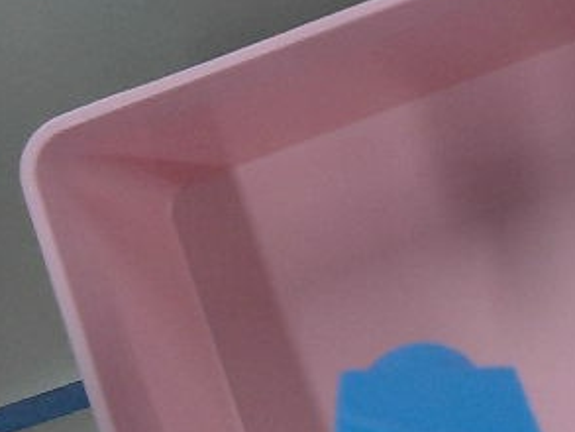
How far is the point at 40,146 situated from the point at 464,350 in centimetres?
17.3

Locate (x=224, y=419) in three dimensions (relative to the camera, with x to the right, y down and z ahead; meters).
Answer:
(-0.022, 0.072, 0.326)

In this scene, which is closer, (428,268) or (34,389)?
(428,268)

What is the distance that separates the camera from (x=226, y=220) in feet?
1.136

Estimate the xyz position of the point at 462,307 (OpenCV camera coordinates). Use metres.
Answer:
(0.064, 0.034, 0.332)

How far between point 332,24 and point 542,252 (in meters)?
0.142

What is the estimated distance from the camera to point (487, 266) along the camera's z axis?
33.2 cm

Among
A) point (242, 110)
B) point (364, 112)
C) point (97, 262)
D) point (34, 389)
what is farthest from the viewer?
point (34, 389)

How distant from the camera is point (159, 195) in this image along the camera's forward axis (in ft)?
1.123

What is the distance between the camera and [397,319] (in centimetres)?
33.5

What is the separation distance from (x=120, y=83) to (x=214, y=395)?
126mm

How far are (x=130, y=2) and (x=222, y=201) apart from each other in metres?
0.087

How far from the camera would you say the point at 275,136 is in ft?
1.056

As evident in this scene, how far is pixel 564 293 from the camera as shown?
1.072 ft

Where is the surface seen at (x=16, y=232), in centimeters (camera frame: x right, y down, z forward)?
(-10.4, 0.6, 36.3)

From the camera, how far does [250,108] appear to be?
27.8 cm

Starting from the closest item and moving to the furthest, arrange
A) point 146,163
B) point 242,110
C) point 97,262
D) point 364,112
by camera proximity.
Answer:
1. point 97,262
2. point 242,110
3. point 146,163
4. point 364,112

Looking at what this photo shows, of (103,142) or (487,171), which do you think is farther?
(487,171)

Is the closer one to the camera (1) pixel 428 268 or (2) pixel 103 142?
(2) pixel 103 142

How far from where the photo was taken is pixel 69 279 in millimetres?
226

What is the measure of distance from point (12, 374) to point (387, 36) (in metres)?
0.203

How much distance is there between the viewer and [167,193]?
34.6 centimetres

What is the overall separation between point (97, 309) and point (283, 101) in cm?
8.7
